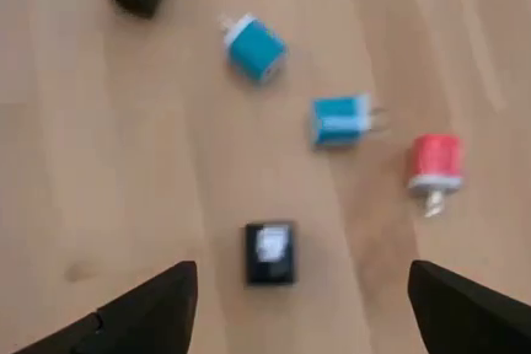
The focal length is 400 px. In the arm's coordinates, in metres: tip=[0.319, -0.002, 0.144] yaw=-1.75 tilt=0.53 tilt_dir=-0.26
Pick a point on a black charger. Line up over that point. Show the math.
Black charger: at (272, 252)
Where the gripper would land: (280, 277)
Error right in the image ≈ -0.006 m
Error up in the image ≈ 0.014 m
Image right, in the arm's axes = (cos(yaw), sin(yaw)) = (cos(-1.75), sin(-1.75)) = (-0.178, -0.984)
Image up, in the arm's axes = (-sin(yaw), cos(yaw)) = (0.984, -0.178)
Move = error right × image right + error up × image up = -0.006 × (-0.178, -0.984) + 0.014 × (0.984, -0.178) = (0.015, 0.003) m
New position = tip + move = (0.319, -0.002) + (0.015, 0.003) = (0.334, 0.001) m
Length of the move = √(0.015² + 0.003²) = 0.015 m
Already lined up (within 0.02 m)? 0.015 < 0.02, so yes
